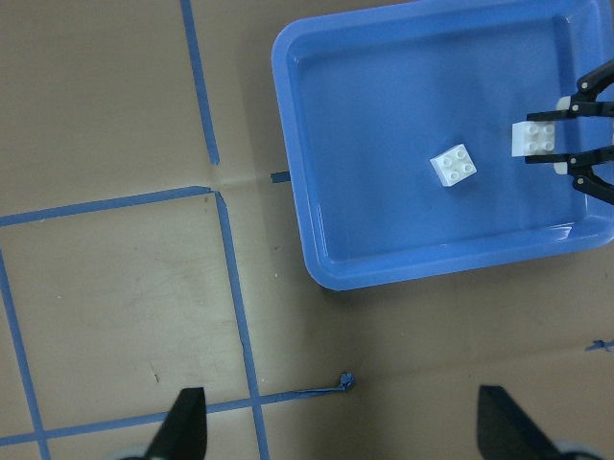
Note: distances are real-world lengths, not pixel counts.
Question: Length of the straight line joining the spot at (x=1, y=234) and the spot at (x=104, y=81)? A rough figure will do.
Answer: Looks like 19 cm.

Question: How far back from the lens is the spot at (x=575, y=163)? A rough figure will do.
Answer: Close to 38 cm.

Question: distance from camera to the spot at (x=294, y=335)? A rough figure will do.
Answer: The depth is 49 cm.

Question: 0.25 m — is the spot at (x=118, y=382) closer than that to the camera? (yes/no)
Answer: No

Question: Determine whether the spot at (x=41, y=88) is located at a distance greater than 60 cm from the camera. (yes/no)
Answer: No

